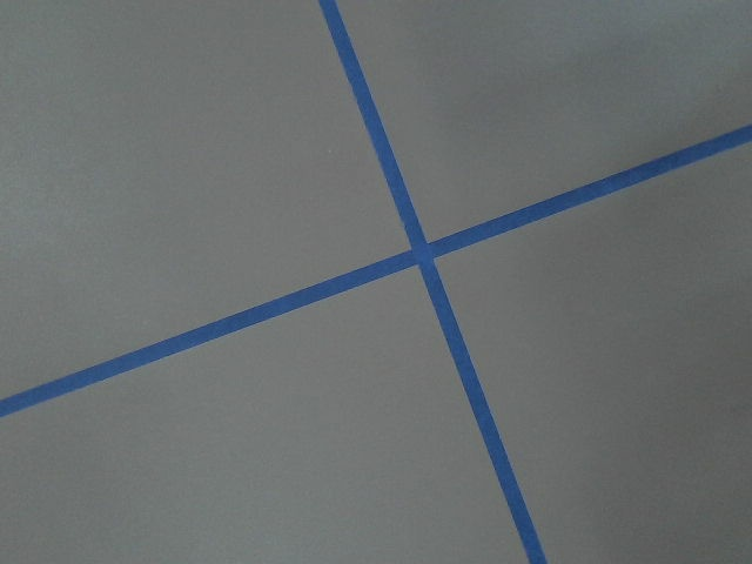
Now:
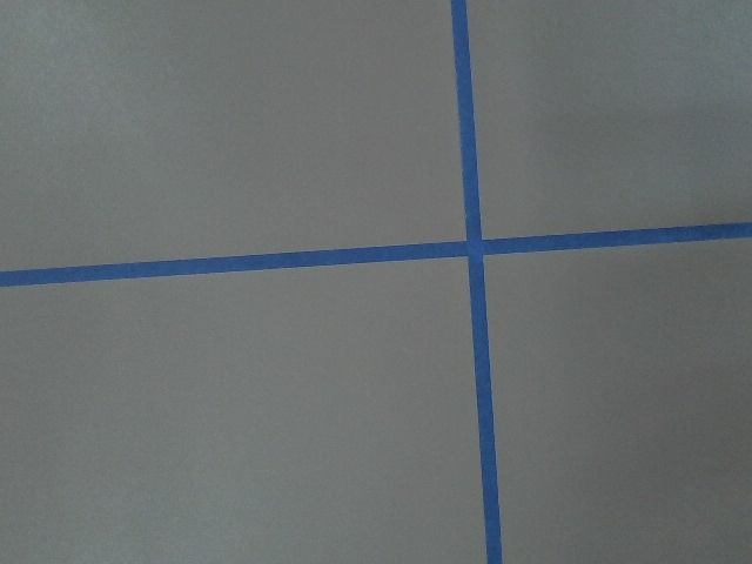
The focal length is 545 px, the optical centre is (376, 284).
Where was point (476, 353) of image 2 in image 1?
[456, 361]
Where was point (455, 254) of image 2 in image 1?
[405, 265]
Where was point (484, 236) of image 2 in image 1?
[428, 239]
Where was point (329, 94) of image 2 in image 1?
[229, 143]
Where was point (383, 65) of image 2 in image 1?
[275, 98]
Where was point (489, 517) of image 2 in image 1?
[522, 528]
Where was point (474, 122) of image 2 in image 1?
[383, 128]
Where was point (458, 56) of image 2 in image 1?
[348, 68]
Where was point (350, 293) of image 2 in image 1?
[309, 337]
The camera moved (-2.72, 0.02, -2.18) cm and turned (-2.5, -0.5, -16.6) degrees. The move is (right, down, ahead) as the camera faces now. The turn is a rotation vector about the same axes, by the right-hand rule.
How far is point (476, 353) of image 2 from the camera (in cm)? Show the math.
Match in image 1: (456, 361)
Lens distortion: small
Corrected for the turn = (456, 361) rotated by (2.5, 0.5, 16.6) degrees = (438, 357)
Shift in x = 438 − 476 = -38 px
Pixels from centre = 438 − 376 = 62 px
Depth = (focal length × move right − pixels from centre × move ahead) ÷ shift = (545 × (-2.72) − 62 × (-2.18)) ÷ (-38) = (-1482.4 − (-135.16)) ÷ (-38) = -1347.24 ÷ (-38) = 35.5 cm
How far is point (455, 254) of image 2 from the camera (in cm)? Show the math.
Match in image 1: (405, 265)
Lens distortion: small
Corrected for the turn = (405, 265) rotated by (2.5, 0.5, 16.6) degrees = (417, 251)
Shift in x = 417 − 455 = -38 px
Pixels from centre = 417 − 376 = 41 px
Depth = (focal length × move right − pixels from centre × move ahead) ÷ shift = (545 × (-2.72) − 41 × (-2.18)) ÷ (-38) = (-1482.4 − (-89.38)) ÷ (-38) = -1393.02 ÷ (-38) = 36.7 cm
